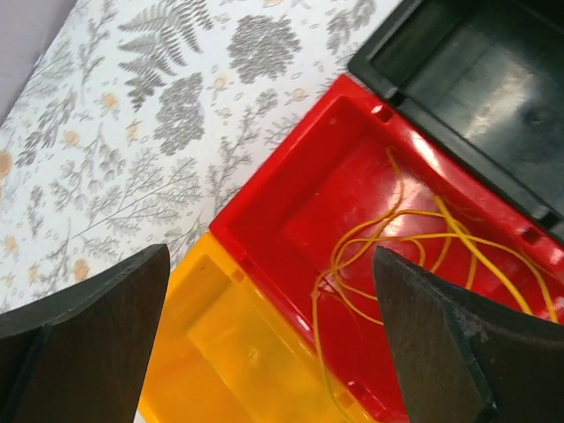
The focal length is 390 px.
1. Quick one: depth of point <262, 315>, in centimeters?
22.2 cm
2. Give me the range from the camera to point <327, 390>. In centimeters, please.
20.4 cm
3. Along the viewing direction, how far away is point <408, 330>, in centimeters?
11.4 cm
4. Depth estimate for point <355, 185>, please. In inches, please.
11.0 in
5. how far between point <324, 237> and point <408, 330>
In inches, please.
6.8 in
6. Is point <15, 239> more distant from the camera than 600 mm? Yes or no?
no
